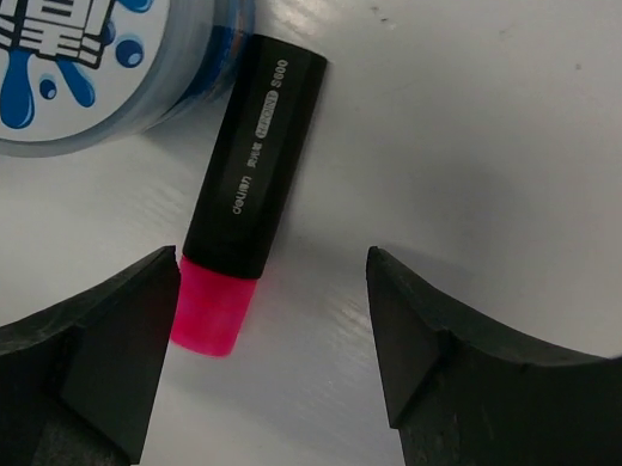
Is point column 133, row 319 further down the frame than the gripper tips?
Yes.

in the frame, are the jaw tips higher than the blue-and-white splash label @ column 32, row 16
No.

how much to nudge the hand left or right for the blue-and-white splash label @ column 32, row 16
It's 38 millimeters to the left.

